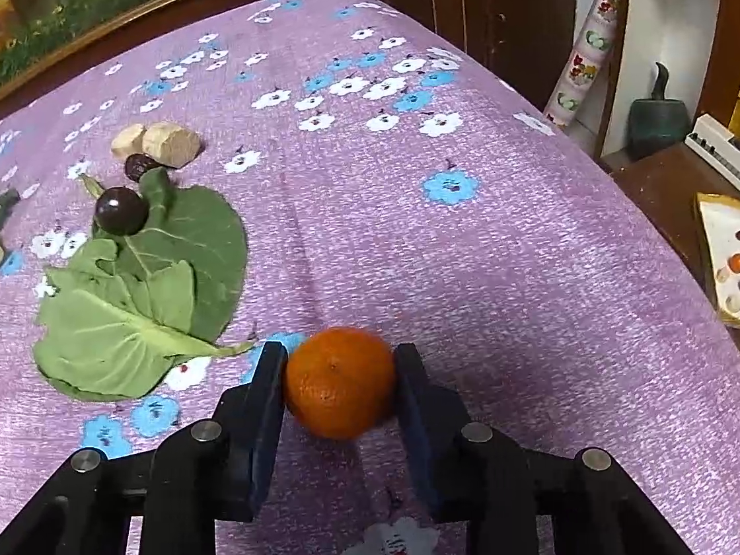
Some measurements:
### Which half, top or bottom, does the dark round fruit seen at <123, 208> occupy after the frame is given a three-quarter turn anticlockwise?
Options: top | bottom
top

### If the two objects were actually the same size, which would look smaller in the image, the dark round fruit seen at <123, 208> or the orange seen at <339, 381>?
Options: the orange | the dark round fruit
the dark round fruit

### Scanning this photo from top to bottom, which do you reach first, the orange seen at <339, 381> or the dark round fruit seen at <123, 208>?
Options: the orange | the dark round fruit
the dark round fruit

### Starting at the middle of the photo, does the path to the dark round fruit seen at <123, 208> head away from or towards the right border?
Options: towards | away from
away from

